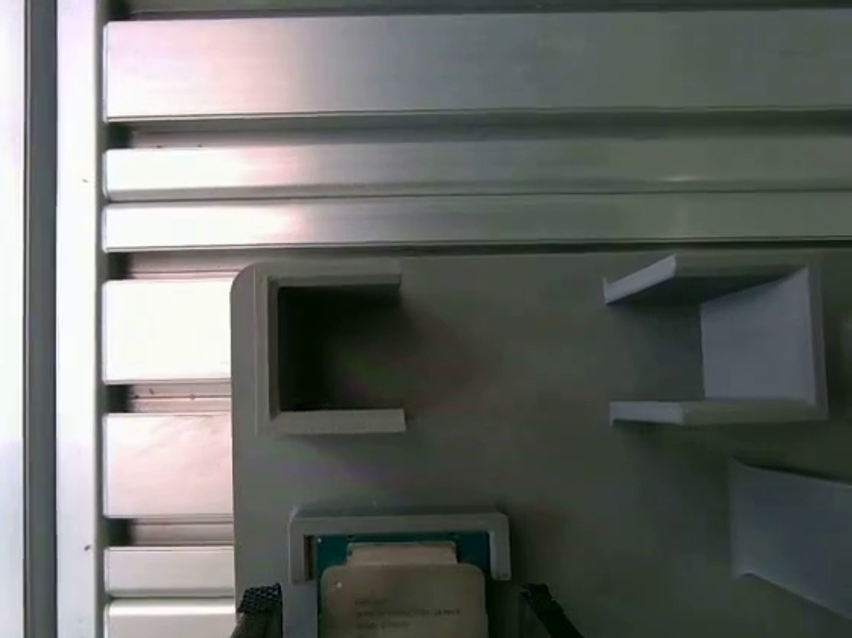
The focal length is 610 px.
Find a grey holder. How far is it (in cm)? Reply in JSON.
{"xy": [758, 304], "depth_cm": 14.6}
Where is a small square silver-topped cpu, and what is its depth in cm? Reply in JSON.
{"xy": [404, 626], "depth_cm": 15.4}
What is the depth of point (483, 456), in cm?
17.2
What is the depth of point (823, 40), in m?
0.181
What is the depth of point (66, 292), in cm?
18.2
